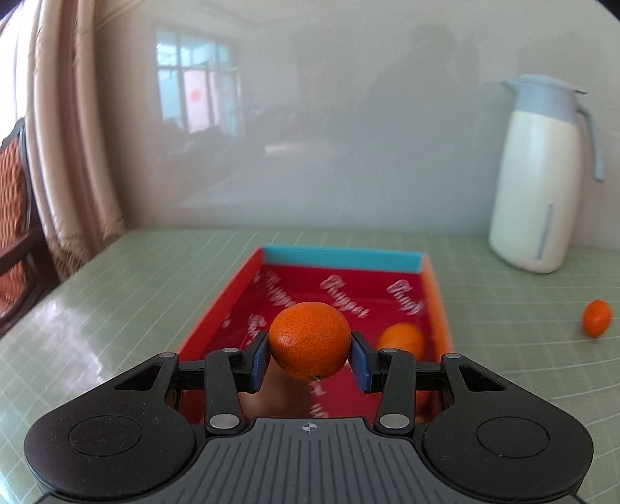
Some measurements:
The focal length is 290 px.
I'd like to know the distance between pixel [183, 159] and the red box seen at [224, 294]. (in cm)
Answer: 38.4 centimetres
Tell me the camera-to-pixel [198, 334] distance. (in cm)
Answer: 18.8 centimetres
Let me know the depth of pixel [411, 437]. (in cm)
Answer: 5.7 centimetres
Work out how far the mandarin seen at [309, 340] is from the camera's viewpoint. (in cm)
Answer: 11.7 centimetres
